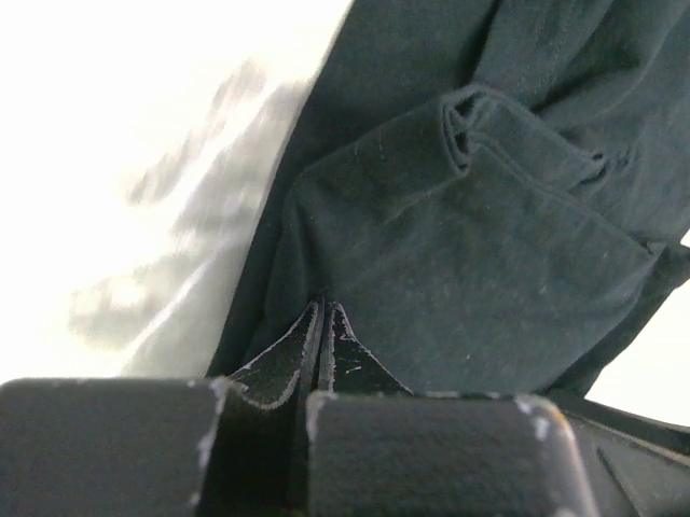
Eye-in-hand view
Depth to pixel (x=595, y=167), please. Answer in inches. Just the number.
7.7
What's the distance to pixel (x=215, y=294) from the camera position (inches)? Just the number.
5.3
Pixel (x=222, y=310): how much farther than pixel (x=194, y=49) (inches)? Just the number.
1.4
